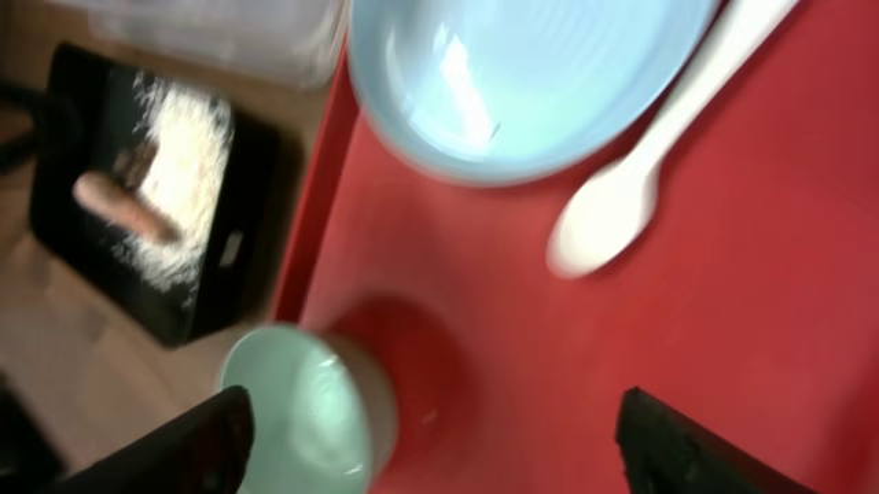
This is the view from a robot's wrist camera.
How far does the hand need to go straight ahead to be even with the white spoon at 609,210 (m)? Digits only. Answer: 0.118
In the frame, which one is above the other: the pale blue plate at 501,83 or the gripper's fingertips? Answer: the pale blue plate at 501,83
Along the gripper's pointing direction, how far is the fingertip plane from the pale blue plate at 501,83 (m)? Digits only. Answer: 0.175
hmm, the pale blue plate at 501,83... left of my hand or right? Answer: right
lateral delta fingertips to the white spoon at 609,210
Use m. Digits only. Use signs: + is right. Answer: 0.078
